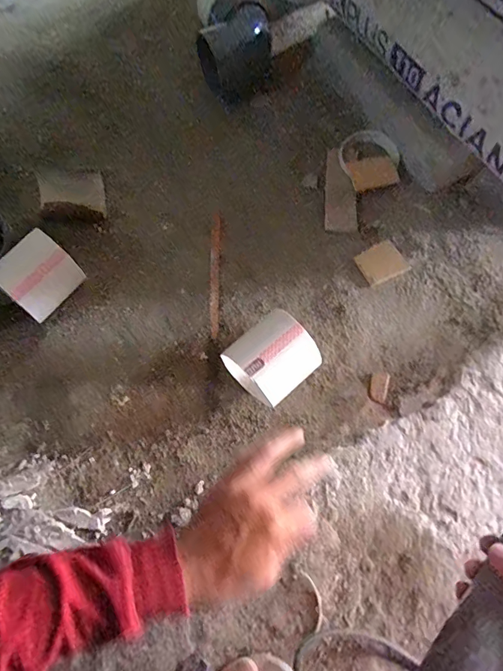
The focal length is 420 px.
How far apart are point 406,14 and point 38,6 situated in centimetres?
70.3

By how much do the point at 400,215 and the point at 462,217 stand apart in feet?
0.316

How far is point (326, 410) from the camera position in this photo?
21.05 inches

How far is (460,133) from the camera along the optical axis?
0.559 meters

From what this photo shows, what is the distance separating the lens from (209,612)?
43.3 centimetres

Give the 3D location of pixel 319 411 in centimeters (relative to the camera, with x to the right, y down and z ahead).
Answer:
(8.6, 9.6, 53.6)

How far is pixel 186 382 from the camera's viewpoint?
0.560 meters

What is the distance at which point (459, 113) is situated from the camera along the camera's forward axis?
54.7cm

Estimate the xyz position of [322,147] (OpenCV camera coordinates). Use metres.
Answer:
(0.115, -0.305, 0.683)

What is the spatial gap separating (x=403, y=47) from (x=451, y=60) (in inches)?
3.27

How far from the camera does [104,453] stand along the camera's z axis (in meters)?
0.525

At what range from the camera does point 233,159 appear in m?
0.699

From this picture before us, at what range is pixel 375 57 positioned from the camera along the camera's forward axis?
640 millimetres

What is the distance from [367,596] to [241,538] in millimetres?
213

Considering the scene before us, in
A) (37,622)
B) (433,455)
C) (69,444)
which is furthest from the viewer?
(69,444)

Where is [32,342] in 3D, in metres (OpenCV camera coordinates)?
(-0.308, 0.009, 0.592)

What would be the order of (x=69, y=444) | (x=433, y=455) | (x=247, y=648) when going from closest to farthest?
1. (x=247, y=648)
2. (x=433, y=455)
3. (x=69, y=444)

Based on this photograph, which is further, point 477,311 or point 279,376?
point 477,311

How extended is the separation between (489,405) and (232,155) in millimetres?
538

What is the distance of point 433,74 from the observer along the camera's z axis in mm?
562

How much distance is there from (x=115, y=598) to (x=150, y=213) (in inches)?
20.11

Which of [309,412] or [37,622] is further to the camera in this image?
[309,412]

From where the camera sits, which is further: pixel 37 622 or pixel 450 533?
pixel 450 533
